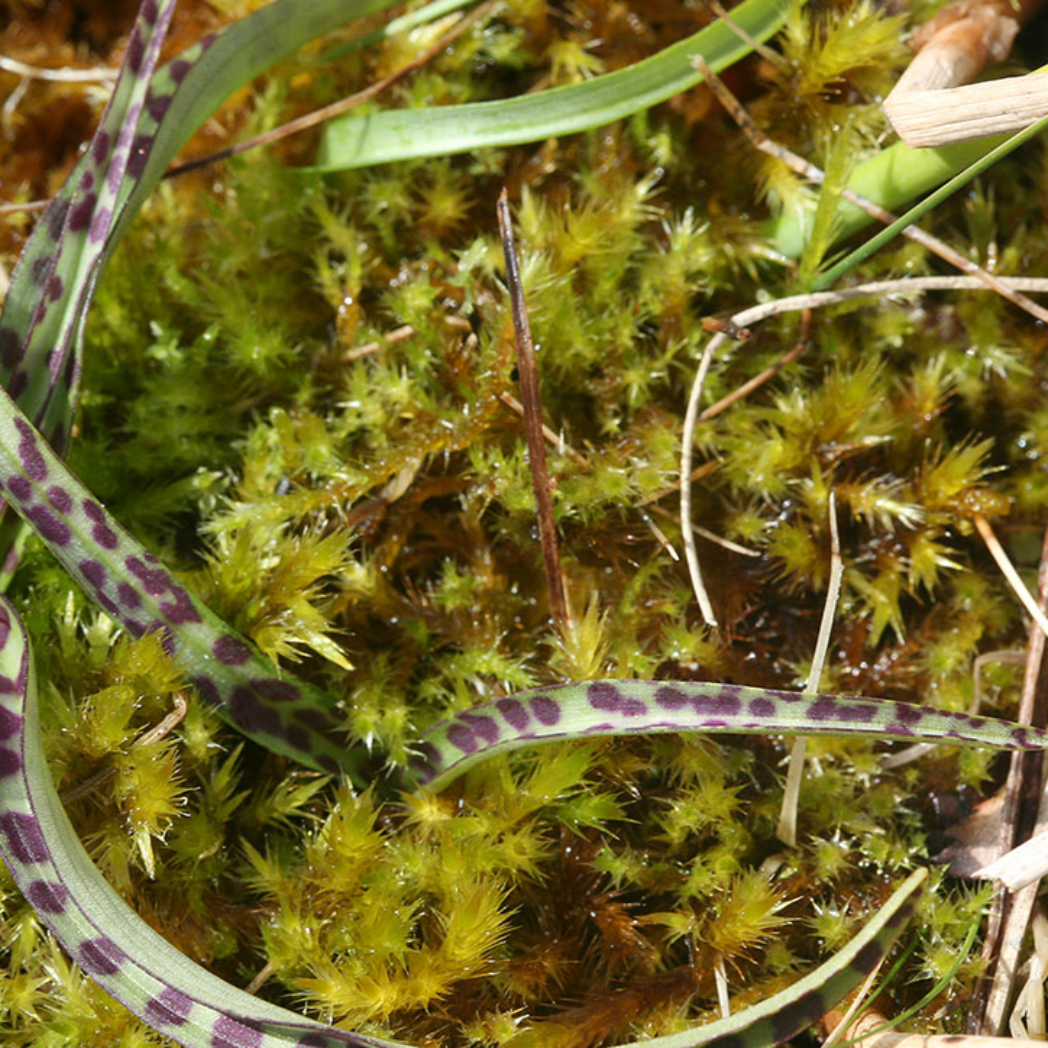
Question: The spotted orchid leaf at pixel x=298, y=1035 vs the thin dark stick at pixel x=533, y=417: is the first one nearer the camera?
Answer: yes

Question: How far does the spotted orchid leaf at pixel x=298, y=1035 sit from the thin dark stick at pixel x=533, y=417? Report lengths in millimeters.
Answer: roughly 62 millimeters

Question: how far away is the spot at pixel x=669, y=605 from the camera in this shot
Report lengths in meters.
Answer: roughly 0.159 meters

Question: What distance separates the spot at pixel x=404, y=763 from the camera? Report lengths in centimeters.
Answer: roughly 14.9 centimeters

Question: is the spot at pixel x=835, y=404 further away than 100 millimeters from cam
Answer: yes

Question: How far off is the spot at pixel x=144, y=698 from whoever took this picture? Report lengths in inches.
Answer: roughly 5.9 inches

